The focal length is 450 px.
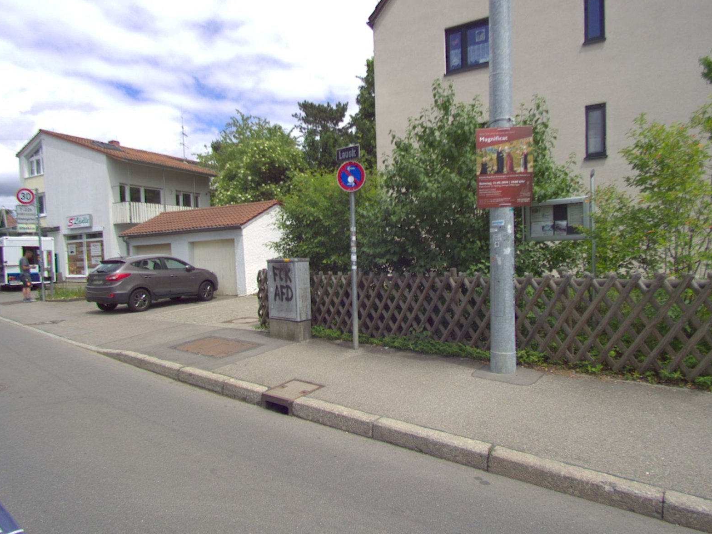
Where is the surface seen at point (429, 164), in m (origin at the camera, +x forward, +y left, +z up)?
(6.40, -1.03, 1.40)

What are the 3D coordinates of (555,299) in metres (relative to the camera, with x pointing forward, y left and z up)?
(5.17, -2.22, -0.35)

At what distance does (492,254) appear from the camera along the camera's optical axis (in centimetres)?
614

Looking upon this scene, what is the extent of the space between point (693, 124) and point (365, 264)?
4220 mm

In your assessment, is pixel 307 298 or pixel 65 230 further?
pixel 65 230

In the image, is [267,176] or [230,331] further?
[267,176]

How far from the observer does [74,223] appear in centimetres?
2805

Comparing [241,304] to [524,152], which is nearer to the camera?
[524,152]

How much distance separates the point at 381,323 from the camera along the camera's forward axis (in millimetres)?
7531

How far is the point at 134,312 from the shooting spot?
1324cm

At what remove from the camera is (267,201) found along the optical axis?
846 inches

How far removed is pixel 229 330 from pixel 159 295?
621 centimetres

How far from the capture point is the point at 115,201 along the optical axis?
88.9ft

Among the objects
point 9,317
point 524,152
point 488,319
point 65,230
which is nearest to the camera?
point 524,152

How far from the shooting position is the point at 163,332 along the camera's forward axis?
9.38 metres

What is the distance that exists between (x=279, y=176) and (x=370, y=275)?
17445 mm

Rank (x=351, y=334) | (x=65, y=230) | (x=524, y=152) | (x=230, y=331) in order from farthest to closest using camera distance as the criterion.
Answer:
(x=65, y=230) > (x=230, y=331) > (x=351, y=334) > (x=524, y=152)

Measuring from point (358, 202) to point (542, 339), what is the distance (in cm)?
376

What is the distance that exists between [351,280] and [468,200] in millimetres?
2098

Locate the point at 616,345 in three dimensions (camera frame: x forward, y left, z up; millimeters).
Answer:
(4775, -2667, -784)

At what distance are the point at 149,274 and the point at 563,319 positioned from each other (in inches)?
484

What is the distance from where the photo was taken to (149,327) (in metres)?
10.2

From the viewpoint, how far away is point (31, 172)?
31300mm
